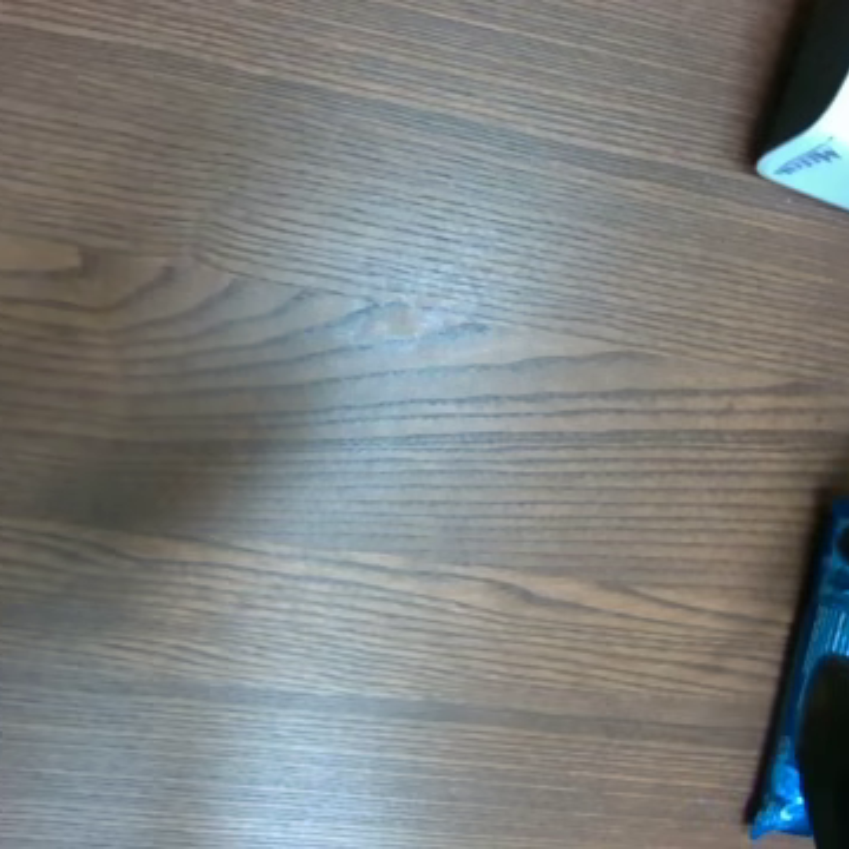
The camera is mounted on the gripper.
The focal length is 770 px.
Operator: hmm, the blue packet... left of my hand or right?
Robot: Right.
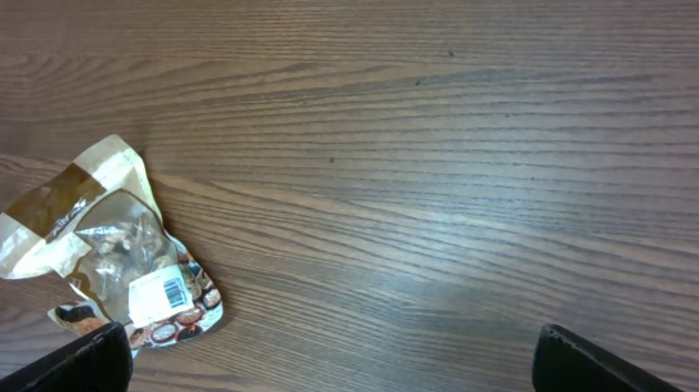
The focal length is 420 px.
Operator: hmm, the white barcode label located at (160, 298)... left of my hand or right?
Robot: Left.
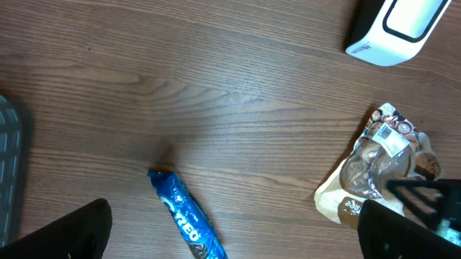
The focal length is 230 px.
Operator: hmm, the white barcode label located at (386, 137)... left of my hand or right?
Robot: Right.
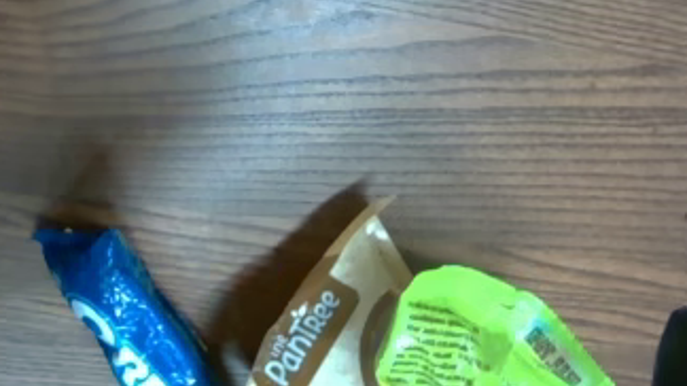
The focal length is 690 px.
Operator: hmm, the green snack bag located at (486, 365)... left of my hand or right?
Robot: Right.
